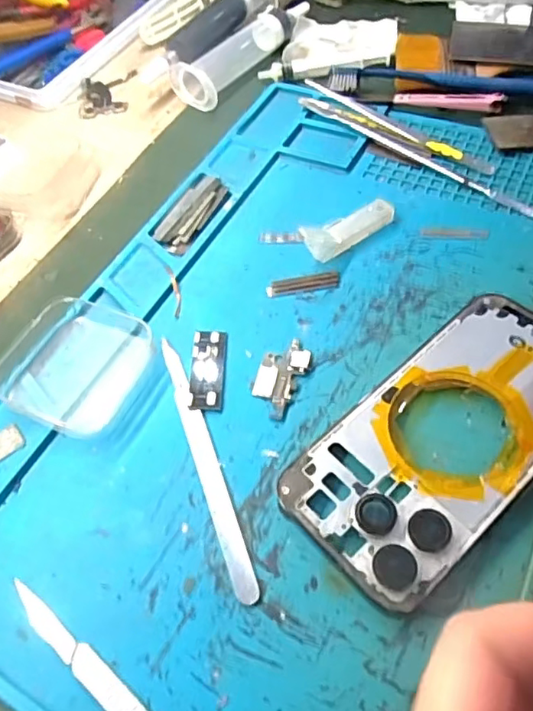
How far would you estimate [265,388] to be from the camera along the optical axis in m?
0.276

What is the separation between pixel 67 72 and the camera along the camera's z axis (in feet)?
1.459

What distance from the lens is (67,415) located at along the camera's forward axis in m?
0.275

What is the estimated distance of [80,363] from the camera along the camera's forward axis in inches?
11.47

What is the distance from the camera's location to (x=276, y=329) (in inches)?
11.67

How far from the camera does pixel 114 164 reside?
1.288 feet

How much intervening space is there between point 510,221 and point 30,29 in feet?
1.325

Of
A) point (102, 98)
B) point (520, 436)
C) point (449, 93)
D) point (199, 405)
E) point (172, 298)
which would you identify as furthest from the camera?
point (102, 98)

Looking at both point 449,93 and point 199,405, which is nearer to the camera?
point 199,405

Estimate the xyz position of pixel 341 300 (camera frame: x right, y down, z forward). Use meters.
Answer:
(0.039, -0.029, 0.303)

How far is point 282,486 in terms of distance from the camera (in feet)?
0.798

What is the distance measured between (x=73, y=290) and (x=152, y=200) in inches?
3.35

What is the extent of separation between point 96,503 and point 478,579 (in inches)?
6.09

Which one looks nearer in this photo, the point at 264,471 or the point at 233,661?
the point at 233,661

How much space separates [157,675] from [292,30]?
433mm

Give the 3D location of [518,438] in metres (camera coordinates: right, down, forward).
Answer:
(0.102, 0.033, 0.241)

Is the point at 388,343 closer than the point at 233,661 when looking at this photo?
No

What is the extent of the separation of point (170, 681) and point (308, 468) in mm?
91

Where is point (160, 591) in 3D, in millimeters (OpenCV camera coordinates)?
(-41, 90, 232)

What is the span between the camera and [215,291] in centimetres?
31.3

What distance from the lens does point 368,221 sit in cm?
31.9

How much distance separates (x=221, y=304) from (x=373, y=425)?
0.343ft

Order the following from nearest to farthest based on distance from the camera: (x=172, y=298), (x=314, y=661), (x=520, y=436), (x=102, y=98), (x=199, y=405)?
(x=314, y=661)
(x=520, y=436)
(x=199, y=405)
(x=172, y=298)
(x=102, y=98)
